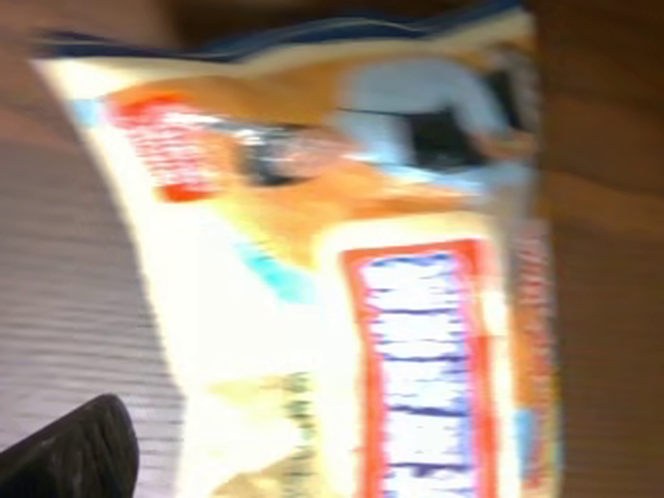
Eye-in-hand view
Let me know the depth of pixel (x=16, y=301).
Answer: Pixel (x=16, y=301) sits about 8.2 inches away.
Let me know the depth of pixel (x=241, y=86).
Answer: Pixel (x=241, y=86) sits about 6.4 inches away.
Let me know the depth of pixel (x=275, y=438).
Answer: Pixel (x=275, y=438) sits about 7.6 inches away.
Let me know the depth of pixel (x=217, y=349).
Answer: Pixel (x=217, y=349) sits about 7.5 inches away.
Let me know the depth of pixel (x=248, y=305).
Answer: Pixel (x=248, y=305) sits about 7.2 inches away.
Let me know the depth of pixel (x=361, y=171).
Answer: Pixel (x=361, y=171) sits about 6.5 inches away.
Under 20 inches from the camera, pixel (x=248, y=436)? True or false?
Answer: True
